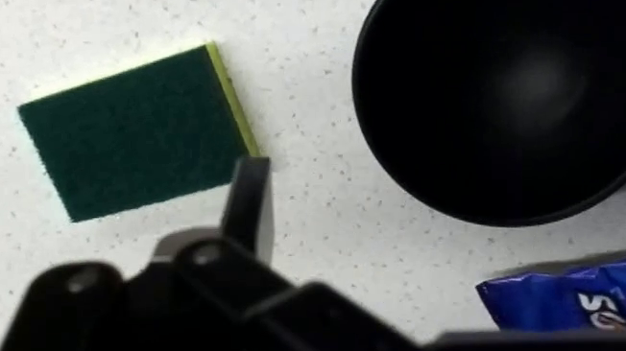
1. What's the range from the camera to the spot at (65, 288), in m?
about 0.108 metres
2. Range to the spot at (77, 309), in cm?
about 10.3 centimetres
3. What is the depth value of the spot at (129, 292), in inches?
about 4.5 inches
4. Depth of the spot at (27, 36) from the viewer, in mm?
about 367 millimetres
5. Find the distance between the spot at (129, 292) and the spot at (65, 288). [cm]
about 1.1 centimetres
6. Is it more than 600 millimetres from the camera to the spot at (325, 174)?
no
